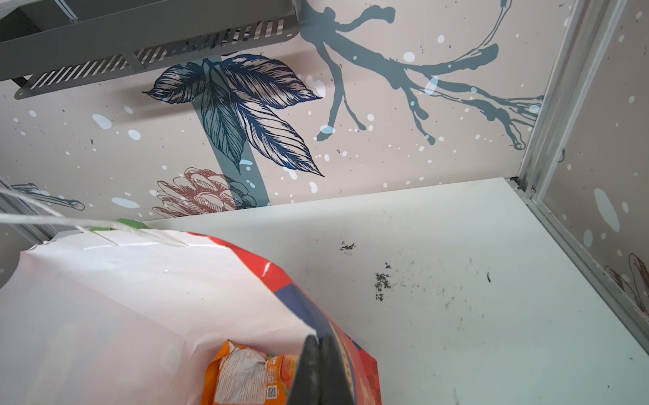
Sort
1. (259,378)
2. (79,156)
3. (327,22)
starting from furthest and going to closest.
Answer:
(79,156) > (327,22) > (259,378)

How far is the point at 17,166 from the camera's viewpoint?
58.1 centimetres

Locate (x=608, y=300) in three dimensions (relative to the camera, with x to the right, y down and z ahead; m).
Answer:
(0.388, 0.125, 0.362)

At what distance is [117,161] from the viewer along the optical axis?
57.4 cm

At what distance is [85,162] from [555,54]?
0.939 metres

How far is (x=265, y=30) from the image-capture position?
0.306 metres

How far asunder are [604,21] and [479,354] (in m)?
0.459

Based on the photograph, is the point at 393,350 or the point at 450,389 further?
the point at 393,350

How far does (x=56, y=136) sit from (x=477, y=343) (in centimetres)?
85.0

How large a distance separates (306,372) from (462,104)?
52.8cm

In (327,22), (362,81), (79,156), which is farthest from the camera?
(79,156)

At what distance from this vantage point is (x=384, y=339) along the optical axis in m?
0.358

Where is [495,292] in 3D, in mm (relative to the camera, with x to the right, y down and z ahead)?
(246, 121, 379)

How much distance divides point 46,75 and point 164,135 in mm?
206

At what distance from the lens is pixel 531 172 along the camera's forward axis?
1.737ft

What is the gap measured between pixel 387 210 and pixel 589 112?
34.6 cm

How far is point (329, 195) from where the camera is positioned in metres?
0.612

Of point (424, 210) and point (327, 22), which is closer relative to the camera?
point (327, 22)

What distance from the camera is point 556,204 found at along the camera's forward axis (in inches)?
20.02

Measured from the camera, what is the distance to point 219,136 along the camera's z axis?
537mm

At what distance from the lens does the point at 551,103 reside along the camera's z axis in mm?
456

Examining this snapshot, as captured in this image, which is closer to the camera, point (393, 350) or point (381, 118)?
point (393, 350)

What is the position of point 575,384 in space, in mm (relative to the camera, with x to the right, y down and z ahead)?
(276, 188, 292)
